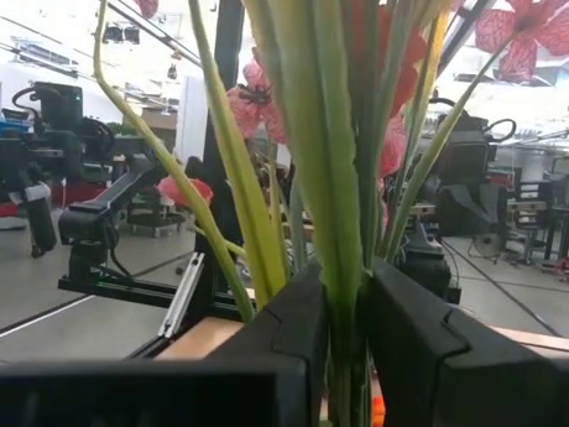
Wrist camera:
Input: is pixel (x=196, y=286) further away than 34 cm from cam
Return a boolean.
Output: True
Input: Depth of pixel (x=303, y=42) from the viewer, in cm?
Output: About 8.7 cm.
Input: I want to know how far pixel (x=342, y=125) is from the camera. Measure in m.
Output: About 0.092 m.
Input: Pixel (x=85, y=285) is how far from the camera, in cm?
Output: About 75.9 cm.
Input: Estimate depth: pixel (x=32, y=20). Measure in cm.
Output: About 447.6 cm.
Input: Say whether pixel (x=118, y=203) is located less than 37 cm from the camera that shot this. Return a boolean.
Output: False
